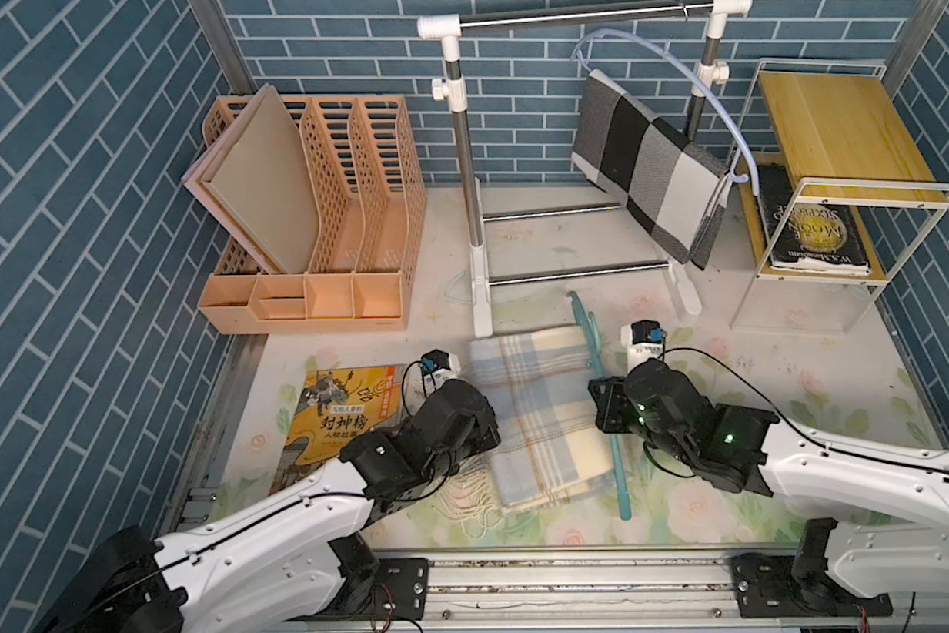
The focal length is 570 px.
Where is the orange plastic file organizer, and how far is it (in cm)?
(368, 223), 105.6 cm
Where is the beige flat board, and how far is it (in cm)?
(268, 191), 101.8 cm
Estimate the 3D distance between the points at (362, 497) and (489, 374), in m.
0.341
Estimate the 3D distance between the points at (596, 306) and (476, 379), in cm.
28.3
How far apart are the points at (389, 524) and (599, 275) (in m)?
0.531
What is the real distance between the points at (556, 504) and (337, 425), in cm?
36.0
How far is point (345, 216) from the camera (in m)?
1.167
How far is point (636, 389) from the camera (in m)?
0.627
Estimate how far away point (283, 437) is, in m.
0.885
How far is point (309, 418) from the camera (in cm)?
90.0
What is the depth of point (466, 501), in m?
0.826
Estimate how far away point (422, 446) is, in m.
0.628
